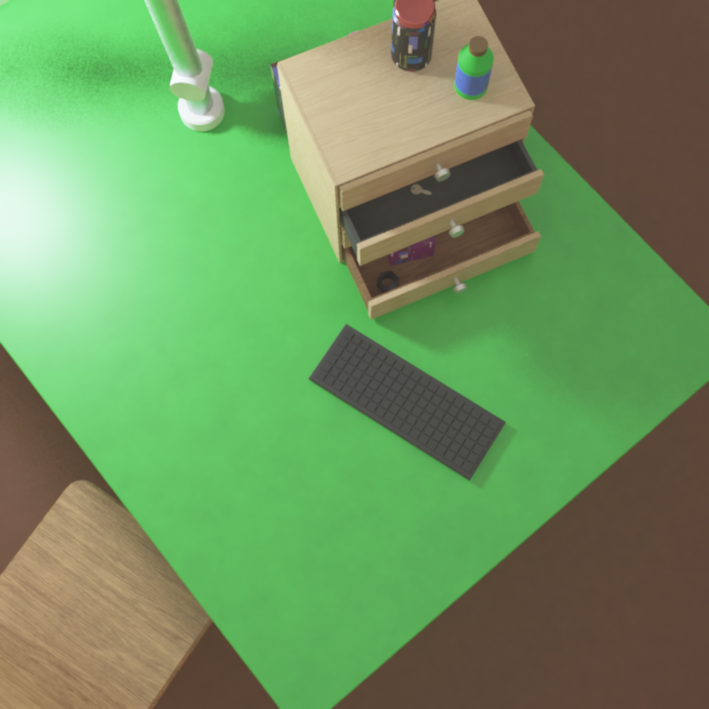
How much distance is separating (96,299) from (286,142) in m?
0.50

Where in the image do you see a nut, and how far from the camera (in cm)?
(387, 276), 201.3 cm

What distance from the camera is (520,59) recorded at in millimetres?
3125

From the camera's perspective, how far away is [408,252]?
198.5 cm

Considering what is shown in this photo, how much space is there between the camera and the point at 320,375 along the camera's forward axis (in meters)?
1.96

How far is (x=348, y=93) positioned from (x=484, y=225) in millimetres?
439

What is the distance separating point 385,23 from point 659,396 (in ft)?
2.80

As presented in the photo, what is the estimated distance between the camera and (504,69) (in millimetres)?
1770

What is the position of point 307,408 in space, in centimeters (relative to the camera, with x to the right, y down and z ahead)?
(-8.9, 10.1, 196.0)

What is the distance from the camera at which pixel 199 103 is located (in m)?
2.06

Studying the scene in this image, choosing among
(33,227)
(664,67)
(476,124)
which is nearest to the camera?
(476,124)

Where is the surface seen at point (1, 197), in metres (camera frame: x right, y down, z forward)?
(-0.712, -0.317, 2.091)

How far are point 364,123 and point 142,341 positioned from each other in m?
0.62

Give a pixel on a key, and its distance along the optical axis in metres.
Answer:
[419, 190], 1.887 metres

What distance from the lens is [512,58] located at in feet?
10.26

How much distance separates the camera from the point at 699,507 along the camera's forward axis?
2736mm

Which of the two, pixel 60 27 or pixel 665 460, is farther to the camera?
pixel 665 460

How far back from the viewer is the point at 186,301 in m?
2.02

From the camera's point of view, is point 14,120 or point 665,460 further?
point 665,460
